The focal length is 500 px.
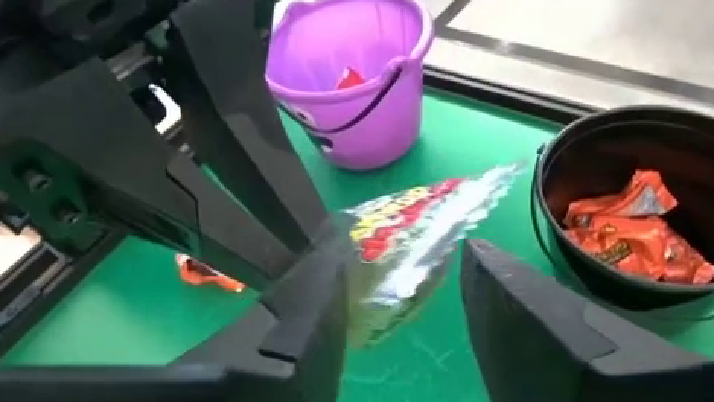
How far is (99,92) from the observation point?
10.0 centimetres

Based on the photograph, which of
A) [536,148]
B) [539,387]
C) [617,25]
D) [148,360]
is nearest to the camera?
[539,387]

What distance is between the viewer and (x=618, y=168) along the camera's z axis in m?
0.380

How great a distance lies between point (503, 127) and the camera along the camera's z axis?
0.516 meters

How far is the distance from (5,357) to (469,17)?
2.026 meters

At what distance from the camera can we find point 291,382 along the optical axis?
2.28 inches

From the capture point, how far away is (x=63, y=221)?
0.121 m

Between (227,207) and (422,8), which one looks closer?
(227,207)

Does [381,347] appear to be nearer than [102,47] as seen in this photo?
No

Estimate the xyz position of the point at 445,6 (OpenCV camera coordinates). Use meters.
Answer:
(0.397, -0.870, 2.173)

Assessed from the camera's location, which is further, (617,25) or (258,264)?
(617,25)

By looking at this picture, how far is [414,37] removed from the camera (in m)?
0.472

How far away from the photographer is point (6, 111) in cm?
9.1

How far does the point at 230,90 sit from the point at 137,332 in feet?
1.366

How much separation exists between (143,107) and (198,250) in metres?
0.046

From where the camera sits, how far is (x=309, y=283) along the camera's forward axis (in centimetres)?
8.1

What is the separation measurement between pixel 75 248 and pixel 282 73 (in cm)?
27.8

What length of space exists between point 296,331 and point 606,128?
35.2 centimetres

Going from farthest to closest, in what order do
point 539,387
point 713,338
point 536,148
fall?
point 536,148
point 713,338
point 539,387

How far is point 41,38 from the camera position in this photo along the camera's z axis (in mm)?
108

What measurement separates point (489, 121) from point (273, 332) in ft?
1.627

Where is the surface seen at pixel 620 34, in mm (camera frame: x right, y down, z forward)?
(997, -630, 1811)

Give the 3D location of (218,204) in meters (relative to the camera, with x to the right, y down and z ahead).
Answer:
(-0.031, 0.001, 0.112)
